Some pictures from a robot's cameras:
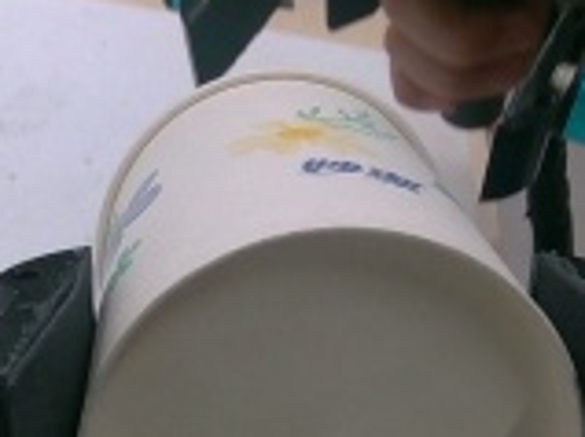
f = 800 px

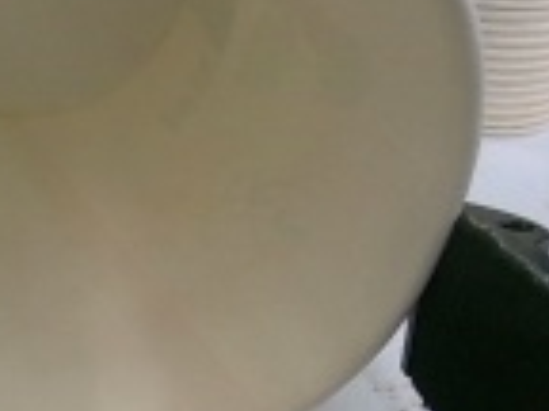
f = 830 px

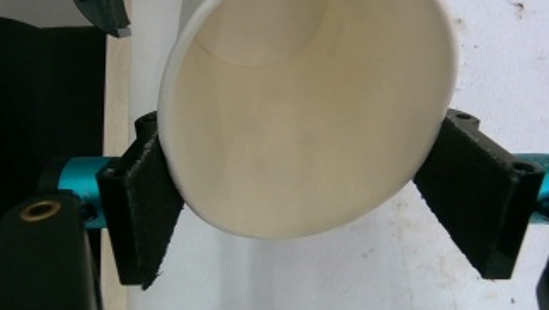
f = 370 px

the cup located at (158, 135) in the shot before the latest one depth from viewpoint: 0.13 m
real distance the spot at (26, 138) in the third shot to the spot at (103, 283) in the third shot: 0.18 m
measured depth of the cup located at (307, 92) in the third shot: 0.13 m
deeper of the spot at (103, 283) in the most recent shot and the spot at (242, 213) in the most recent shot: the spot at (103, 283) in the most recent shot
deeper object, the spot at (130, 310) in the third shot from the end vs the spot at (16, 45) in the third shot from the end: the spot at (16, 45) in the third shot from the end
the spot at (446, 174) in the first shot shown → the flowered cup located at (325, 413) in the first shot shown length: 0.31 m
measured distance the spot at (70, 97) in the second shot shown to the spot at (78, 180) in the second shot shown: 0.02 m
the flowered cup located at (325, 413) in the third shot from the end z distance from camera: 0.08 m
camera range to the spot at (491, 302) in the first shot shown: 0.08 m
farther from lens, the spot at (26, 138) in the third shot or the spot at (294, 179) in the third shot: the spot at (26, 138) in the third shot
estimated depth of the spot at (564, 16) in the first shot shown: 0.19 m
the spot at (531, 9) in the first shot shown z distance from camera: 0.25 m
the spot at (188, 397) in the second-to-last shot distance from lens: 0.11 m
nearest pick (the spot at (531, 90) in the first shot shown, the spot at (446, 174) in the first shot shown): the spot at (531, 90) in the first shot shown
